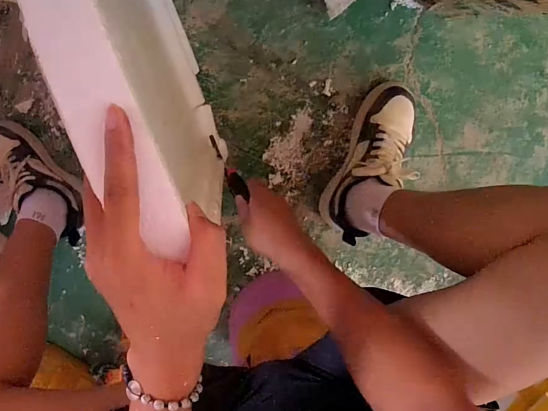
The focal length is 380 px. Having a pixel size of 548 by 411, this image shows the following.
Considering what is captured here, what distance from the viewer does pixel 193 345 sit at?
23.9 centimetres

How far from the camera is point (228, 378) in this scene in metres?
0.442

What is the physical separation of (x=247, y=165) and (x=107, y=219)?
47.4 cm

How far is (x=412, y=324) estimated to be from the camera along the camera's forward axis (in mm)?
350

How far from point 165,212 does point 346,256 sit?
0.571 m

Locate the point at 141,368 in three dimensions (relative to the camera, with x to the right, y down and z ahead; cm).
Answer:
(-9.9, 12.2, 25.2)

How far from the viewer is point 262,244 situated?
47.9 cm

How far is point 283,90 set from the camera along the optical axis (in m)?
0.623

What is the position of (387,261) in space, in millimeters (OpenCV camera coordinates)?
(237, 109, 754)

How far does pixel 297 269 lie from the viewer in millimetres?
434

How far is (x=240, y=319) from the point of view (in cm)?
73.3

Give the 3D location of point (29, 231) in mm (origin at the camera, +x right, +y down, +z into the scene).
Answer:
(-356, 27, 470)

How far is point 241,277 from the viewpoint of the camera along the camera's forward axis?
0.747 meters

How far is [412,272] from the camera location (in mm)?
776
